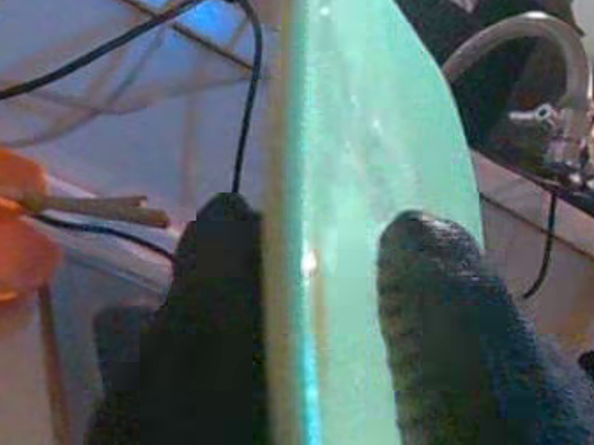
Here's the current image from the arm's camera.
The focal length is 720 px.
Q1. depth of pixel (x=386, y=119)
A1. 6.5 inches

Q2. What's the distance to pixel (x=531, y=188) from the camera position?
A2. 29.8 inches

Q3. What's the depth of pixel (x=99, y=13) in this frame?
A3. 22.2 inches

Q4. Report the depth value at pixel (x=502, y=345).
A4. 2.7 inches

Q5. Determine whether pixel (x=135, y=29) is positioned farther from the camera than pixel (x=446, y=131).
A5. yes

